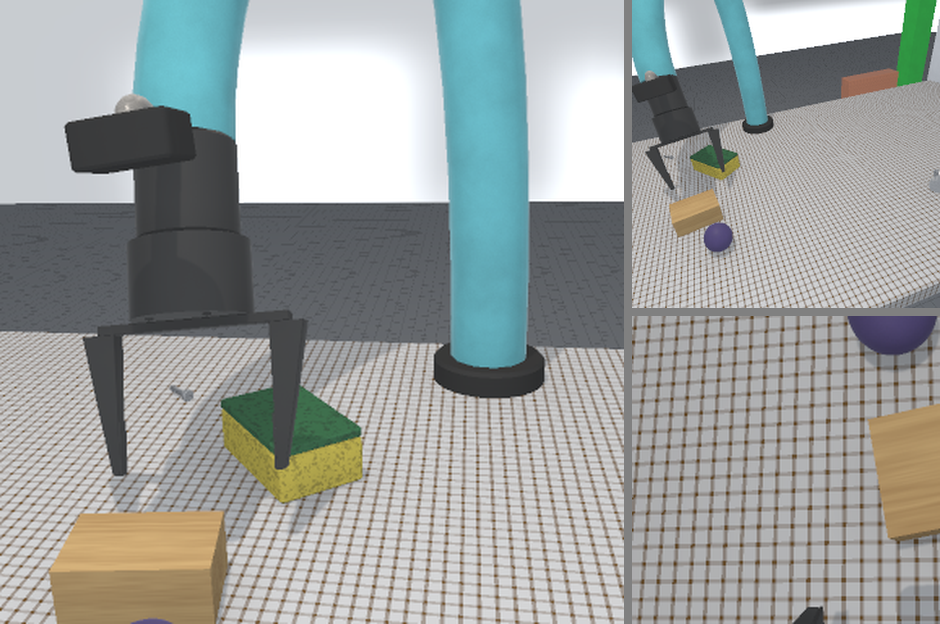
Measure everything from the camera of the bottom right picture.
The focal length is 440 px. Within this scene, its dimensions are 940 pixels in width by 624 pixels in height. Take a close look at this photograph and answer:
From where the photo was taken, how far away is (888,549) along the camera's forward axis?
0.672 ft

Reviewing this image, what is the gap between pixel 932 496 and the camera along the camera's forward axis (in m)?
0.169

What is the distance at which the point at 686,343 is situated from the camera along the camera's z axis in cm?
27.1

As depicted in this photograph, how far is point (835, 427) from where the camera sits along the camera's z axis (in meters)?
0.227
